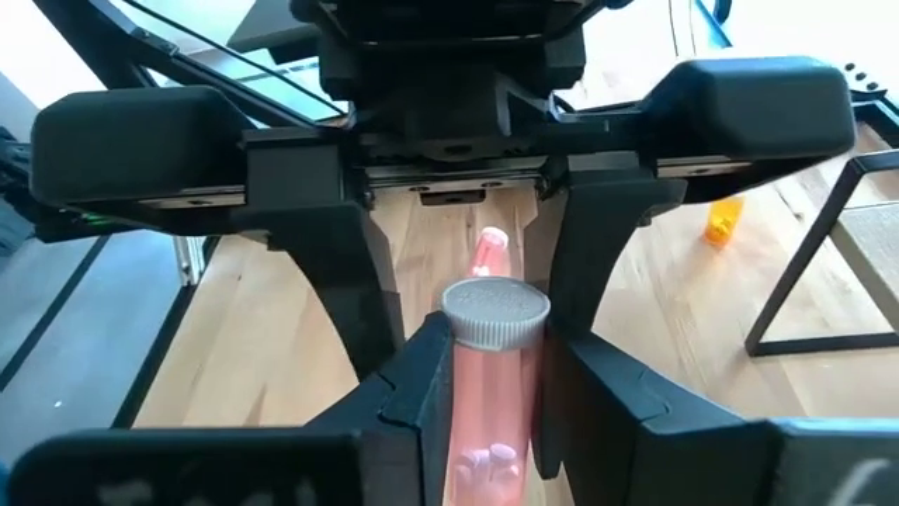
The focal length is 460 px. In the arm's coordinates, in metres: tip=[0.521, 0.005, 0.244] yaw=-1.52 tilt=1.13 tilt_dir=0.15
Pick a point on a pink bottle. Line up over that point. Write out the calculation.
Pink bottle: at (489, 401)
Going straight down, the gripper lands at: (503, 331)
Offset right in the picture ≈ -0.005 m
Offset up in the picture ≈ -0.016 m
Picture right, in the arm's axes = (cos(yaw), sin(yaw)) = (cos(-1.52), sin(-1.52)) = (0.051, -0.999)
Picture up, in the arm's axes = (-sin(yaw), cos(yaw)) = (0.999, 0.051)
Move = offset right · picture right + offset up · picture up = -0.005 · (0.051, -0.999) + (-0.016) · (0.999, 0.051) = (-0.016, 0.004) m
Goal = tip + move = (0.521, 0.005) + (-0.016, 0.004) = (0.505, 0.009) m
Length of the move = √((-0.016)² + 0.004²) = 0.016 m
Lined up before the move (within 0.02 m)? 0.016 < 0.02, so yes
